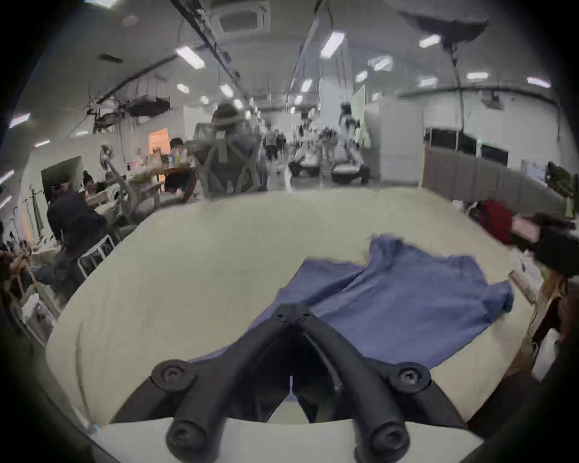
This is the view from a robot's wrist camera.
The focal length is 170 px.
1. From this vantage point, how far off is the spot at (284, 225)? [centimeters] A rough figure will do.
Roughly 62cm
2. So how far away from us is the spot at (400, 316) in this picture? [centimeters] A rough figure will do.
Roughly 25cm
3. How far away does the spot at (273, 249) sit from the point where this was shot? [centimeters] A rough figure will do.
Roughly 50cm
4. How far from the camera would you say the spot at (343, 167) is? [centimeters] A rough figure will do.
Roughly 284cm
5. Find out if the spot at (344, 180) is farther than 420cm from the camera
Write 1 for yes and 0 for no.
0
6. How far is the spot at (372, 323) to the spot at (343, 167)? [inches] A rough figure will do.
Roughly 118in
